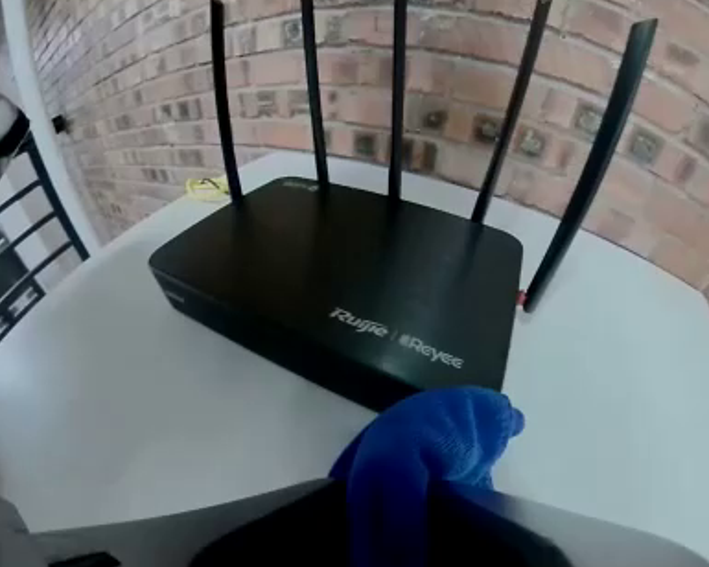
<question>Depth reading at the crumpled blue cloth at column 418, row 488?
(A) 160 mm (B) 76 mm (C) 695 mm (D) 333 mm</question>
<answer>(B)</answer>
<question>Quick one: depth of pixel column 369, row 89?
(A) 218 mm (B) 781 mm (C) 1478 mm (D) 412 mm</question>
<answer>(D)</answer>
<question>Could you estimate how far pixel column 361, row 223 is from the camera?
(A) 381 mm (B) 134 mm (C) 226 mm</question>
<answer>(C)</answer>
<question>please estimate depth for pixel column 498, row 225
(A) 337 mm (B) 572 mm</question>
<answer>(A)</answer>
